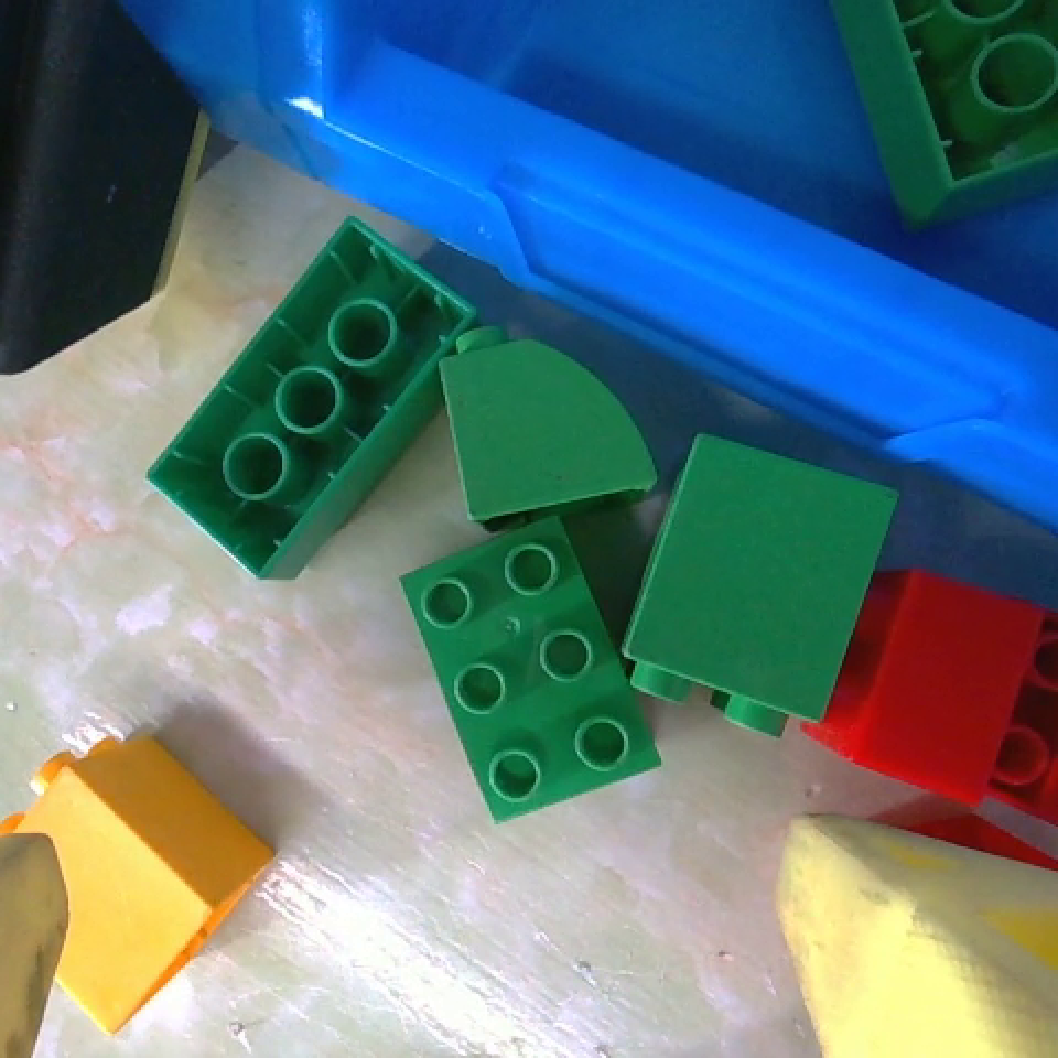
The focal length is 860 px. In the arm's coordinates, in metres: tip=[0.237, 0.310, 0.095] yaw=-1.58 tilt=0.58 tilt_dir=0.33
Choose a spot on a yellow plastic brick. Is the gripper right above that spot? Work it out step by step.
Yellow plastic brick: at (144, 873)
Spot straight below the gripper: (490, 770)
Offset right in the image ~ -0.061 m
Offset up in the image ~ -0.018 m
Image right, in the arm's axes = (cos(yaw), sin(yaw)) = (cos(-1.58), sin(-1.58)) = (-0.009, -1.000)
Image up, in the arm's axes = (-sin(yaw), cos(yaw)) = (1.000, -0.009)
Move = offset right * image right + offset up * image up = -0.061 * (-0.009, -1.000) + (-0.018) * (1.000, -0.009) = (-0.017, 0.061) m
New position = tip + move = (0.237, 0.310) + (-0.017, 0.061) = (0.220, 0.371) m
Distance to move = sqrt((-0.017)**2 + 0.061**2) = 0.063 m
Lined up (within 0.02 m)? 0.063 >= 0.02, so no
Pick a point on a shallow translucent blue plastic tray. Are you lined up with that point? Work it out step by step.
Shallow translucent blue plastic tray: at (684, 265)
Spot straight below the gripper: (490, 770)
Offset right in the image ~ 0.034 m
Offset up in the image ~ 0.074 m
Image right, in the arm's axes = (cos(yaw), sin(yaw)) = (cos(-1.58), sin(-1.58)) = (-0.009, -1.000)
Image up, in the arm's axes = (-sin(yaw), cos(yaw)) = (1.000, -0.009)
Move = offset right * image right + offset up * image up = 0.034 * (-0.009, -1.000) + 0.074 * (1.000, -0.009) = (0.074, -0.035) m
New position = tip + move = (0.237, 0.310) + (0.074, -0.035) = (0.311, 0.275) m
Distance to move = sqrt(0.074**2 + (-0.035)**2) = 0.082 m
Lined up (within 0.02 m)? 0.082 >= 0.02, so no
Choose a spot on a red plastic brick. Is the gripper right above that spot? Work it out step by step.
Red plastic brick: at (948, 682)
Spot straight below the gripper: (490, 770)
Offset right in the image ~ 0.072 m
Offset up in the image ~ 0.015 m
Image right, in the arm's axes = (cos(yaw), sin(yaw)) = (cos(-1.58), sin(-1.58)) = (-0.009, -1.000)
Image up, in the arm's axes = (-sin(yaw), cos(yaw)) = (1.000, -0.009)
Move = offset right * image right + offset up * image up = 0.072 * (-0.009, -1.000) + 0.015 * (1.000, -0.009) = (0.014, -0.072) m
New position = tip + move = (0.237, 0.310) + (0.014, -0.072) = (0.251, 0.238) m
Distance to move = sqrt(0.014**2 + (-0.072)**2) = 0.073 m
Lined up (within 0.02 m)? 0.073 >= 0.02, so no
